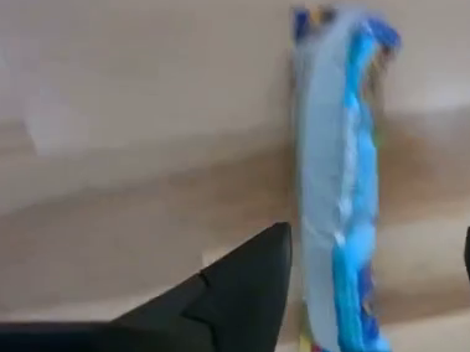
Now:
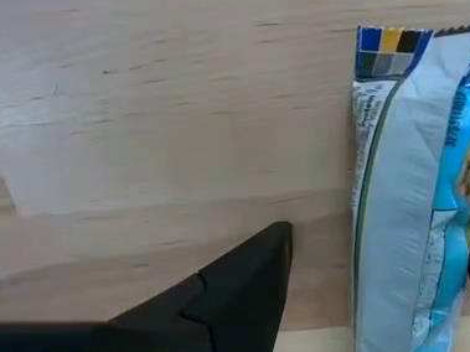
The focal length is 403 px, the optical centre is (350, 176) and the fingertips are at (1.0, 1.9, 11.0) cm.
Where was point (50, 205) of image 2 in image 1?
[63, 144]
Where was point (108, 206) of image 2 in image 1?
[111, 143]
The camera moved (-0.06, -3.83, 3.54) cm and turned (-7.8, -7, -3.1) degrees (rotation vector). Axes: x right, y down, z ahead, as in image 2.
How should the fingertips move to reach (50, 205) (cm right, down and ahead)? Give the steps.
Match in image 1: (63, 144)
Lens distortion: small
Corrected for the turn = (63, 144) rotated by (7.8, 7, 3.1) degrees = (130, 79)
Disparity in y = 79 − 205 = -126 px
Pixels from centre = 79 − 176 = -97 px
Depth = (focal length × move down − pixels from centre × move ahead) ÷ disparity = (403 × (-3.83) − (-97) × 3.54) ÷ (-126) = (-1543.49 − (-343.38)) ÷ (-126) = -1200.11 ÷ (-126) = 9.5 cm
Right of the camera = (x − centre x) × depth ÷ focal length = (50 − 350) × 9.5 ÷ 403 = -7.1 cm
Down from the camera = (y − centre y) × depth ÷ focal length = (205 − 176) × 9.5 ÷ 403 = 0.7 cm
From the fingertips = (right, down, depth) − fingertips = (-7.1, 0.7, 9.5) − (1.0, 1.9, 11.0) = (-8.1, -1.2, -1.5) cm
Is that point where the fingertips would close? no
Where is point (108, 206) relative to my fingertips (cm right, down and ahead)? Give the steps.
Match in image 1: (111, 143)
Lens distortion: small
Corrected for the turn = (111, 143) rotated by (7.8, 7, 3.1) degrees = (172, 79)
Disparity in y = 79 − 206 = -127 px
Pixels from centre = 79 − 176 = -97 px
Depth = (focal length × move down − pixels from centre × move ahead) ÷ disparity = (403 × (-3.83) − (-97) × 3.54) ÷ (-127) = (-1543.49 − (-343.38)) ÷ (-127) = -1200.11 ÷ (-127) = 9.4 cm
Right of the camera = (x − centre x) × depth ÷ focal length = (108 − 350) × 9.4 ÷ 403 = -5.6 cm
Down from the camera = (y − centre y) × depth ÷ focal length = (206 − 176) × 9.4 ÷ 403 = 0.7 cm
From the fingertips = (right, down, depth) − fingertips = (-5.6, 0.7, 9.4) − (1.0, 1.9, 11.0) = (-6.6, -1.2, -1.6) cm
Is that point where the fingertips would close? no
